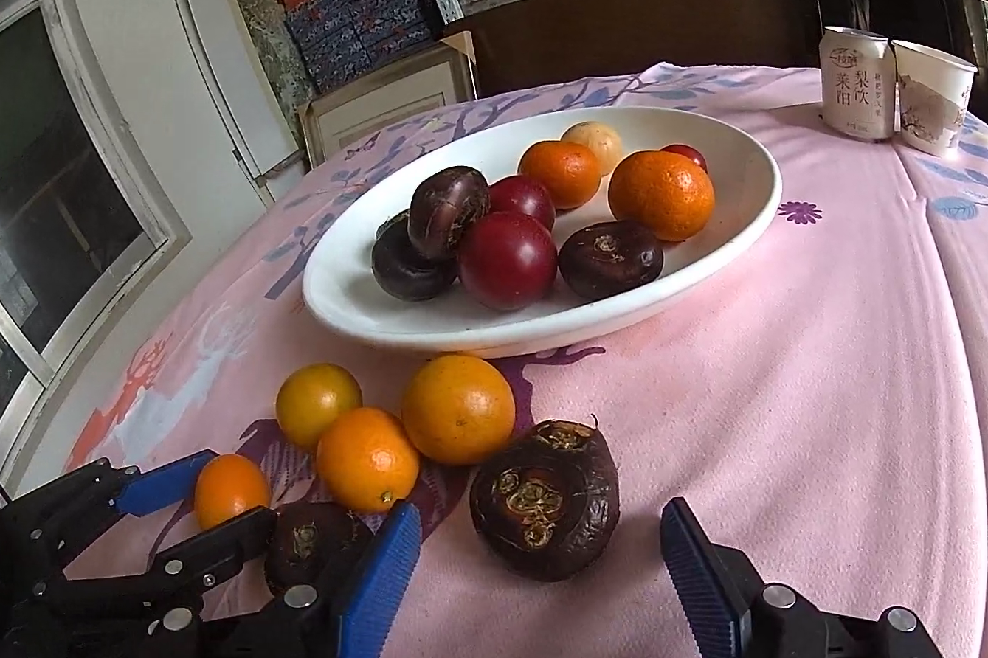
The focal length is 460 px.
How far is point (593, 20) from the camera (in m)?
0.810
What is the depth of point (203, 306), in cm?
33.3
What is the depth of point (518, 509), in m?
0.114
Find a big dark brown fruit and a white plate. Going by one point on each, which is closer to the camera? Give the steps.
Big dark brown fruit: at (545, 495), depth: about 11.4 cm
White plate: at (340, 288), depth: about 21.5 cm
Comparison: 11.4 < 21.5
Answer: big dark brown fruit
